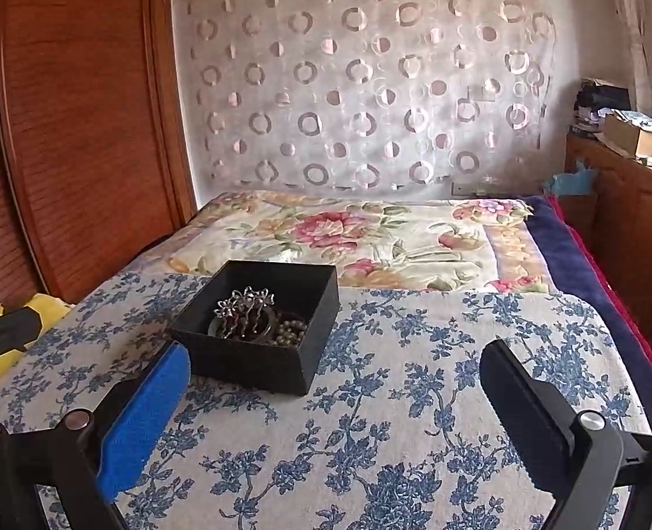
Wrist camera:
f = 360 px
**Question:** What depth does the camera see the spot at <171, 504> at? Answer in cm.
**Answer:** 20.2 centimetres.

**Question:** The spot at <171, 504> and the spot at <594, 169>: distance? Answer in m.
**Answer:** 2.075 metres.

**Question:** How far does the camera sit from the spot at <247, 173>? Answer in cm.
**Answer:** 232.3 centimetres.

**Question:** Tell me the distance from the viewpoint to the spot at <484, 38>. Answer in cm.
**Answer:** 159.2 centimetres.

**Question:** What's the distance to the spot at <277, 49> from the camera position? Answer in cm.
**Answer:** 188.5 centimetres.

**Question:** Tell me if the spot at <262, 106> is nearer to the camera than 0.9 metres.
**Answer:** No.

